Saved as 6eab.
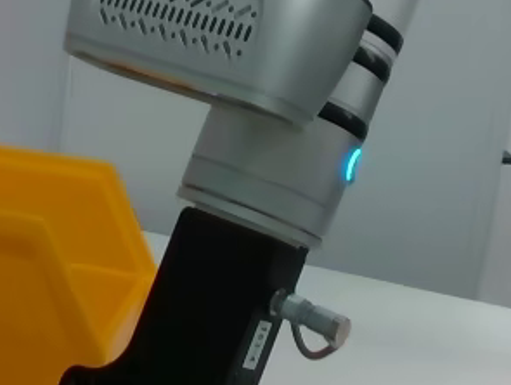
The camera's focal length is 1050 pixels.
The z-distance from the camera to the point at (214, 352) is three hundred forty-two millimetres.
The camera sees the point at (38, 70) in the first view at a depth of eight hundred eighty-five millimetres.
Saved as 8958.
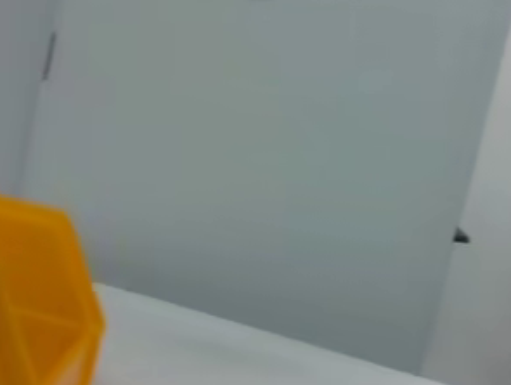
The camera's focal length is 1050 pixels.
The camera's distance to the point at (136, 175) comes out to nine hundred forty-eight millimetres.
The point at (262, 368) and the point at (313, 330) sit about one hundred ninety-one millimetres from each other.
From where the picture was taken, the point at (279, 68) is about nine hundred twenty-seven millimetres away.
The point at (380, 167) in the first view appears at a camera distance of nine hundred fifty-two millimetres.
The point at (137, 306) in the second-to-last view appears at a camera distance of five hundred sixty-seven millimetres.
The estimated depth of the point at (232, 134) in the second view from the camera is nine hundred thirty-eight millimetres.
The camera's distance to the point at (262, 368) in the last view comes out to seven hundred ninety-one millimetres.
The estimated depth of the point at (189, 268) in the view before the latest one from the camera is three hundred forty-seven millimetres.
